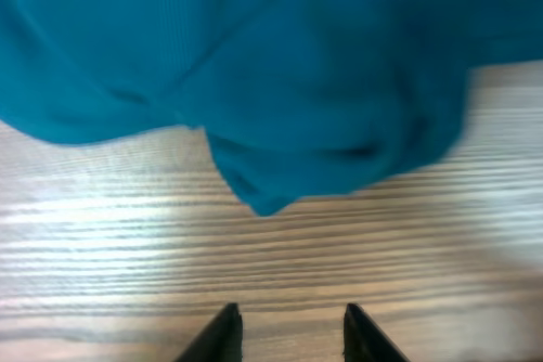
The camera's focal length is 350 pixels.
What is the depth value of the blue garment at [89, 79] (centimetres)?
approximately 16.5 cm
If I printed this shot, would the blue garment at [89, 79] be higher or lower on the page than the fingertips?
higher
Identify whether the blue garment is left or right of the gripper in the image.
left
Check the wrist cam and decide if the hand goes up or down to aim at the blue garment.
up
